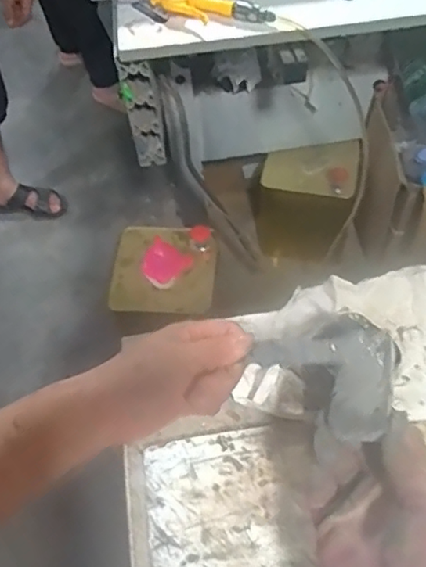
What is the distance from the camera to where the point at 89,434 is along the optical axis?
375mm

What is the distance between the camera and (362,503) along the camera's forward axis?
340mm

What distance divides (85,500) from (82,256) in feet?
2.63

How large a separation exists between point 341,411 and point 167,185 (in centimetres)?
173.6

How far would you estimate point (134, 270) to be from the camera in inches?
53.54

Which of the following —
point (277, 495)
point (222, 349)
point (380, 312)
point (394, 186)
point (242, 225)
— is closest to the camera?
point (222, 349)

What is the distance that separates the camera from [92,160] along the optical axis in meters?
2.21

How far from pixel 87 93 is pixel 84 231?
76.0cm

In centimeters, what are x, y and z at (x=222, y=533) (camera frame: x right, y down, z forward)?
(0.7, 19.3, 44.3)

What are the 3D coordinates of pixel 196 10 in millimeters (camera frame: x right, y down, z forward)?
(-25, -432, 883)

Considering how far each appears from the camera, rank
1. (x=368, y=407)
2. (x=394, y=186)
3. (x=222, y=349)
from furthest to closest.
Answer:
1. (x=394, y=186)
2. (x=222, y=349)
3. (x=368, y=407)

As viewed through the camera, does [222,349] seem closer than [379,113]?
Yes

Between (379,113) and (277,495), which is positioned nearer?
(277,495)

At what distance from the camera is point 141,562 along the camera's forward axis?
1.438 ft

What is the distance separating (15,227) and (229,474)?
5.577ft

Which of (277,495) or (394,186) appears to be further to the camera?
(394,186)

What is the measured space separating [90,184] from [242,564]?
173.8 centimetres

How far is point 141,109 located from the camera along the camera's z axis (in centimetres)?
100.6

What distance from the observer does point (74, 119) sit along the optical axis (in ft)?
7.65

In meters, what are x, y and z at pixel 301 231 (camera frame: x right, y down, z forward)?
(0.261, -0.155, 1.660)

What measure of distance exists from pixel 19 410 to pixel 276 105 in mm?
1192

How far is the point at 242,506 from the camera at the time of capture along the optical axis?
45.5cm

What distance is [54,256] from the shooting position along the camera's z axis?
188.1 cm
